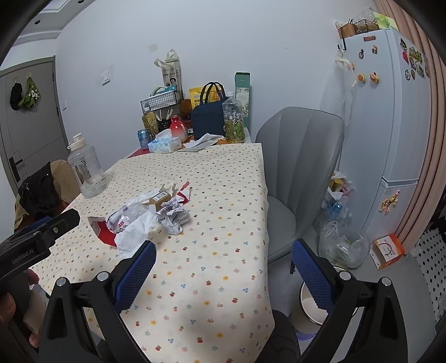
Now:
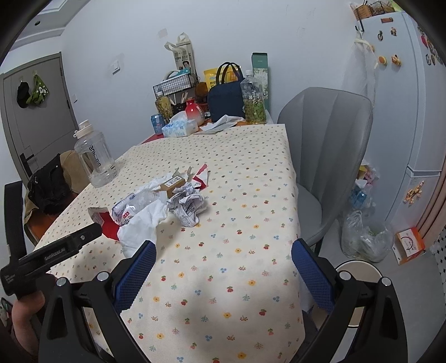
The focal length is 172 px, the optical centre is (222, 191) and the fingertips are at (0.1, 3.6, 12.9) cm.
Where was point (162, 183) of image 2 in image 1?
[150, 197]
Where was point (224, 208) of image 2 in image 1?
[203, 219]
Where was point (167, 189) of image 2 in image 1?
[155, 203]
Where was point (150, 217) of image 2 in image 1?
[143, 226]
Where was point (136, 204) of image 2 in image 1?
[130, 215]
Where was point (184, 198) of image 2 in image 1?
[171, 211]
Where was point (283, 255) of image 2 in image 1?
[251, 256]
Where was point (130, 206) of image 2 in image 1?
[124, 217]
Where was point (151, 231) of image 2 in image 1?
[144, 237]
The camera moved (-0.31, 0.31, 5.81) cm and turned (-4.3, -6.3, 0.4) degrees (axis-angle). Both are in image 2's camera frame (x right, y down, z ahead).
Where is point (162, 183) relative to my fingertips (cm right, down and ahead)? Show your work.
Match in image 1: (150, 197)
Lens distortion: small
Corrected for the turn = (150, 197) rotated by (4.3, 6.3, -0.4) degrees = (171, 185)
Parallax in x = 171 - 162 = 9 px, too small to triangulate
Depth by eye ~ 34.3 cm
Right of the camera ~ -12.7 cm
Down from the camera ~ -1.6 cm
From the fingertips = (right, down, depth) - fingertips = (-12.7, -1.6, 34.3) - (0.1, 3.6, 12.9) = (-12.8, -5.2, 21.4) cm
Between the fingers? no
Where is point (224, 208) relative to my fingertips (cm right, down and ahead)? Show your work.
Match in image 1: (203, 219)
Lens distortion: small
Corrected for the turn = (203, 219) rotated by (4.3, 6.3, -0.4) degrees = (222, 206)
Parallax in x = 222 - 224 = -2 px, too small to triangulate
Depth by eye ~ 28.9 cm
Right of the camera = (x - centre x) * depth / focal length = (224 - 222) * 28.9 / 172 = 0.3 cm
Down from the camera = (y - centre y) * depth / focal length = (208 - 191) * 28.9 / 172 = 2.9 cm
From the fingertips = (right, down, depth) - fingertips = (0.3, 2.9, 28.9) - (0.1, 3.6, 12.9) = (0.2, -0.7, 16.0) cm
Between the fingers? no
